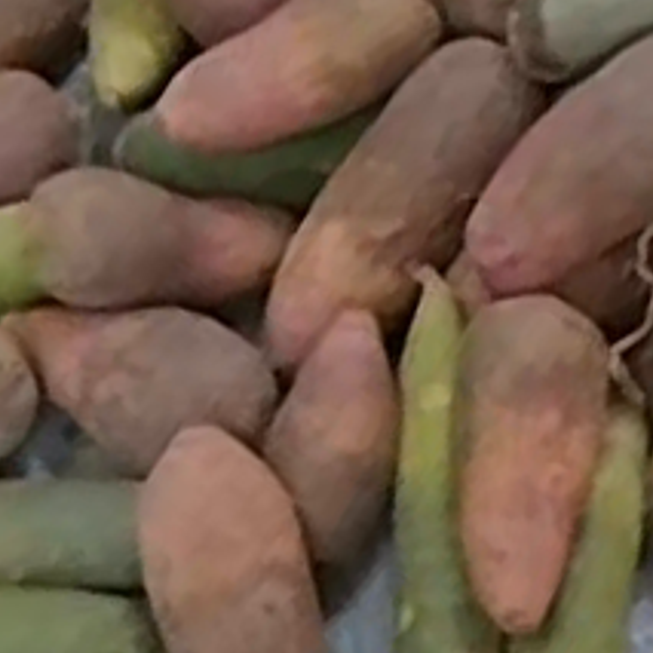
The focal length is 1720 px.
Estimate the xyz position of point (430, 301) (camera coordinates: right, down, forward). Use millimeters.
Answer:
(49, -12, 816)

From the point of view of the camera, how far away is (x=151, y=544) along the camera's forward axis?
0.725 meters

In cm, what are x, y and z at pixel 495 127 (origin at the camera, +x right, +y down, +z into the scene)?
(8.1, -9.6, 82.4)

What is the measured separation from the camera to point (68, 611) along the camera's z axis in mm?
744

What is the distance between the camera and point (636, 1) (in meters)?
0.768

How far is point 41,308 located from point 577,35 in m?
0.277

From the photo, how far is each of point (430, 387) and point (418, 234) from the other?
3.04 inches

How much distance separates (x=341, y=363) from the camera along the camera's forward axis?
77.0cm

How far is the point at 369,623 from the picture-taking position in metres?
0.767

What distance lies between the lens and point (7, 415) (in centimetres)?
79.3

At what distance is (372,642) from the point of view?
0.760 meters

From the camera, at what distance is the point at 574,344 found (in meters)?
0.738

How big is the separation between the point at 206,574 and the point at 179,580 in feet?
0.039

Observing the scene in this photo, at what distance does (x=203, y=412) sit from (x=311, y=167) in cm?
17.5

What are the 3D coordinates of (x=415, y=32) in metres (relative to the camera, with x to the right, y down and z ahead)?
(0.042, -0.139, 0.813)

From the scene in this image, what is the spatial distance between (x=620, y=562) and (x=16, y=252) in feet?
1.030

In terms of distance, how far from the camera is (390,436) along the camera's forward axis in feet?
2.518
